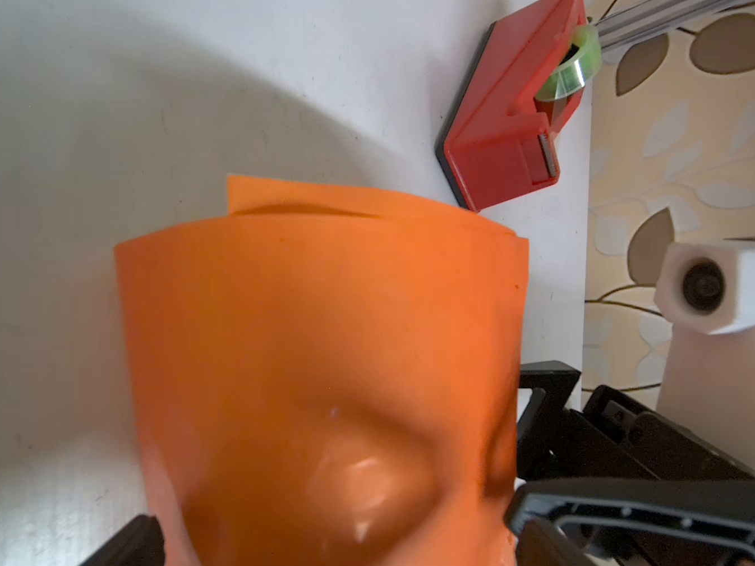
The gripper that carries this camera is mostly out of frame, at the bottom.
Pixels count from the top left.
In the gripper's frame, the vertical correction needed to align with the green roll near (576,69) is 4.8 in up.
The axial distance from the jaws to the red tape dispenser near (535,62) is 9.3 in.
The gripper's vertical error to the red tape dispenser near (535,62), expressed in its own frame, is 4.9 in up.
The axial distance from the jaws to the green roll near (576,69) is 9.4 in.
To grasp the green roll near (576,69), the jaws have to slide right.
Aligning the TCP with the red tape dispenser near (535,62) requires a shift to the right.
